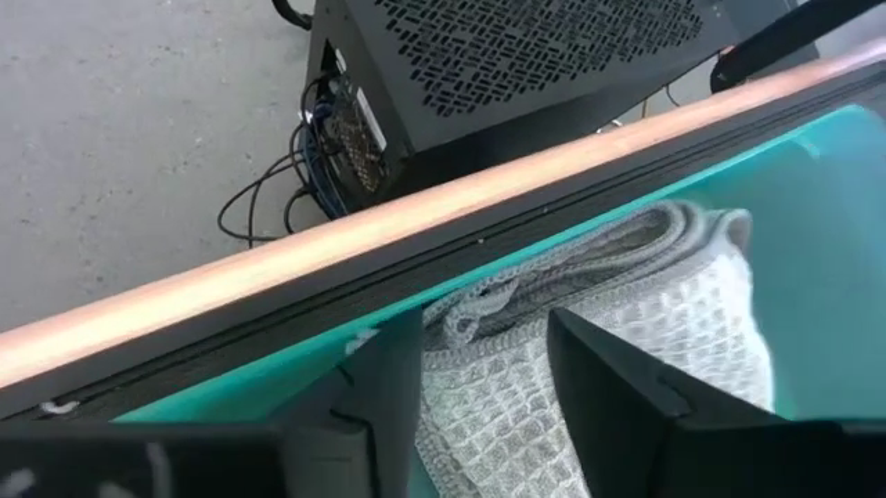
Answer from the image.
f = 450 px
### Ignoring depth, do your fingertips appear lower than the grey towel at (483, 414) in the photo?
No

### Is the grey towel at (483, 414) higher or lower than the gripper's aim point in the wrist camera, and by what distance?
Down 44 millimetres

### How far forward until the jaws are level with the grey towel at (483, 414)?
Approx. 23 millimetres

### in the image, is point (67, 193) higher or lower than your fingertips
Higher

